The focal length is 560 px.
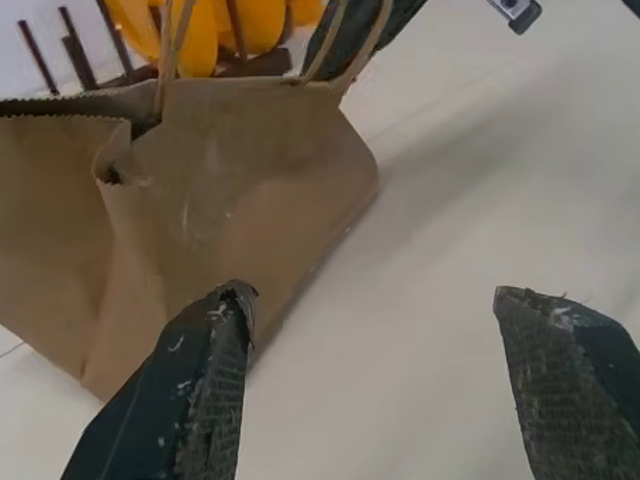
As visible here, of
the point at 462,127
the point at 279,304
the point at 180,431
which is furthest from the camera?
the point at 462,127

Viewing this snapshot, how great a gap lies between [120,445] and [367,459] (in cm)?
16.5

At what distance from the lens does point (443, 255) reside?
0.991ft

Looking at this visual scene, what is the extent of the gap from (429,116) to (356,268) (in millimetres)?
176

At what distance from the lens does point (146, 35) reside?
1.612 ft

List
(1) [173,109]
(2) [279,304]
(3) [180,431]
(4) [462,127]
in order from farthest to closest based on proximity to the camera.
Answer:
(4) [462,127] → (2) [279,304] → (1) [173,109] → (3) [180,431]

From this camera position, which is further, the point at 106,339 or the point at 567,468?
the point at 106,339

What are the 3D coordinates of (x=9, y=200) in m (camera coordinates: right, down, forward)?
(-0.114, -0.014, 0.204)

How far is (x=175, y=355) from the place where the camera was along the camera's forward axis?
0.07 m

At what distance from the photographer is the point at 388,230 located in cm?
32.6

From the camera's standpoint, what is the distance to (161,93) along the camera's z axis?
0.678ft

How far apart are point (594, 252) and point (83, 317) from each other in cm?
24.8

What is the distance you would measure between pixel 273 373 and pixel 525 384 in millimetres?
181

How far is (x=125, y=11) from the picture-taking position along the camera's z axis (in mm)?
493

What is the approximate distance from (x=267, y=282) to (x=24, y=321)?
0.11m

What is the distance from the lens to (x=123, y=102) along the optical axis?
19.7 cm

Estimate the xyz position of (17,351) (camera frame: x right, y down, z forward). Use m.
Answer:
(-0.164, 0.061, 0.300)

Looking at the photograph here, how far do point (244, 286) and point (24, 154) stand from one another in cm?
13.6

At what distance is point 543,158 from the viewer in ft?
1.18

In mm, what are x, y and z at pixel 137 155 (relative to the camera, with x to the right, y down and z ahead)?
(-65, -30, 201)

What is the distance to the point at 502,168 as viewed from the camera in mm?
357

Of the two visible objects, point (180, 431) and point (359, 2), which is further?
point (359, 2)

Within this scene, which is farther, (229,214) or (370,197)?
(370,197)
